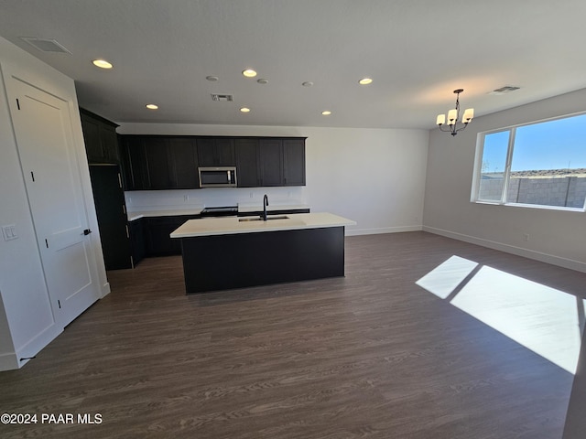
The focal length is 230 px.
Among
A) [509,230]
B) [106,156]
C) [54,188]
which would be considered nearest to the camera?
[54,188]

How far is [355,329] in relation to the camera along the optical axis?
7.50 feet

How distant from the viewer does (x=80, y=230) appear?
2.68 metres

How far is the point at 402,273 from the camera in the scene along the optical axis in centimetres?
362

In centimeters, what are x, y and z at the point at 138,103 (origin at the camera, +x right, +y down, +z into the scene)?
(-239, -180, 356)

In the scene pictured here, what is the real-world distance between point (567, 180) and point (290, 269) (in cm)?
466

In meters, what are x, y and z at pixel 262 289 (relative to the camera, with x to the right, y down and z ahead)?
(-0.42, 0.96, 3.16)

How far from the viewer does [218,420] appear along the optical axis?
1.44 metres

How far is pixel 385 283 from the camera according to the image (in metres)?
3.26

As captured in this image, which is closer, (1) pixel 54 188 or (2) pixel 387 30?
(2) pixel 387 30

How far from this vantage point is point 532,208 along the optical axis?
13.4 feet

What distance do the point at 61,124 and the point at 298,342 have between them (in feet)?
11.1

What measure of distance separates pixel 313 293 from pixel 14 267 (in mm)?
2882

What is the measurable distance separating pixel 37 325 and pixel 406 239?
6197 mm

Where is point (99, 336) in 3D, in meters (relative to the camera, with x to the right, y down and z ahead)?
(-1.92, 1.16, 2.28)

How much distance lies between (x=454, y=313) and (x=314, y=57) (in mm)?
3105

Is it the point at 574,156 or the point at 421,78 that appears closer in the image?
the point at 421,78

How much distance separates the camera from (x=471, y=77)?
285cm

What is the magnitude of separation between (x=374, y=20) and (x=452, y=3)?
535 millimetres

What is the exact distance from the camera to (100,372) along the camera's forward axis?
183 centimetres

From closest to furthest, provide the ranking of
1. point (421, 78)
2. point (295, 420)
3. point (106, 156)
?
point (295, 420)
point (421, 78)
point (106, 156)

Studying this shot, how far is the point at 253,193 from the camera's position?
17.7 ft
